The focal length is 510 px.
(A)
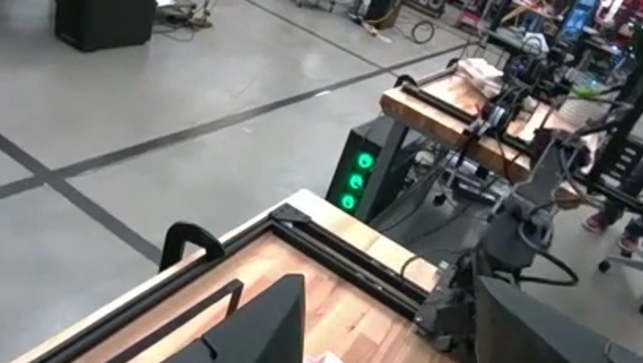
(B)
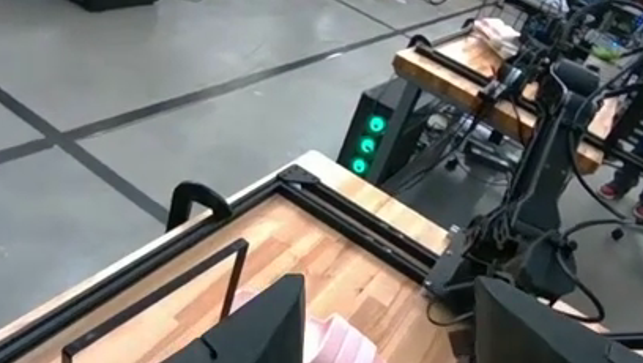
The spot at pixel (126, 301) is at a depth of 0.65 meters.
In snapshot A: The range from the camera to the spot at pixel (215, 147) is 2.94 meters.
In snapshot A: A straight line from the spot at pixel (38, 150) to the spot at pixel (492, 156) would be 2.02 meters long.
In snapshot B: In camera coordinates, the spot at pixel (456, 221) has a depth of 2.50 meters.
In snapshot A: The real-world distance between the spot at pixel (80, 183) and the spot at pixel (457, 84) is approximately 1.72 meters.
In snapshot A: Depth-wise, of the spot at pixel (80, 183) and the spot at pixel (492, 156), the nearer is the spot at pixel (492, 156).
